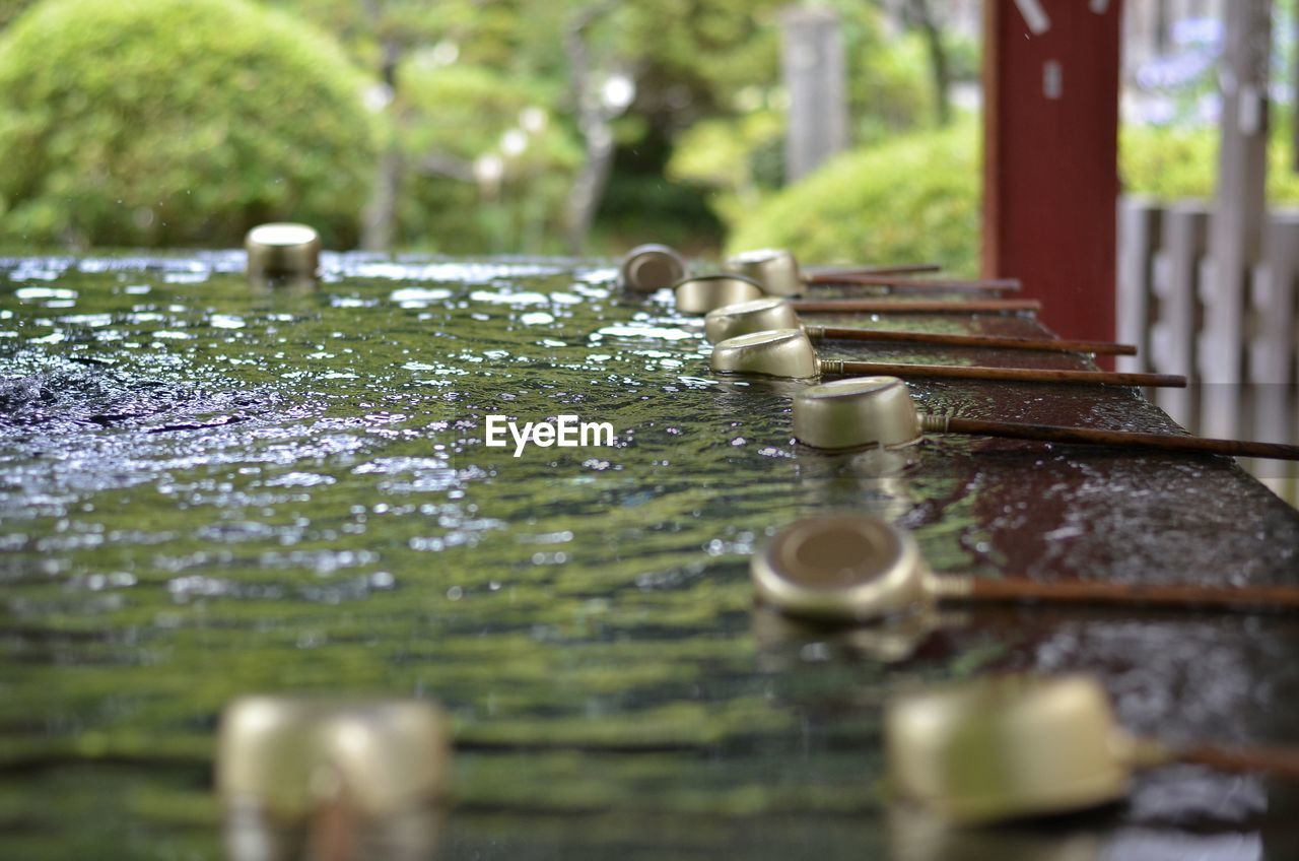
measured distance the metal ladle at x=807, y=365 to the bamboo handle at x=998, y=375: 14.7 cm.
the metal ladle at x=807, y=365 distance to camera: 167.5 cm.
larger camera distance the point at x=22, y=628 or the bamboo handle at x=998, y=375: The bamboo handle at x=998, y=375.
